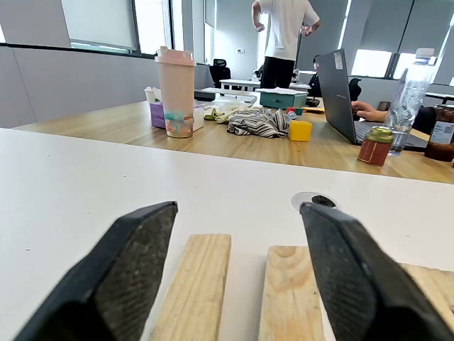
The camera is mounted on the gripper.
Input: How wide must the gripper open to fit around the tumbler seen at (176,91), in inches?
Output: 3.0
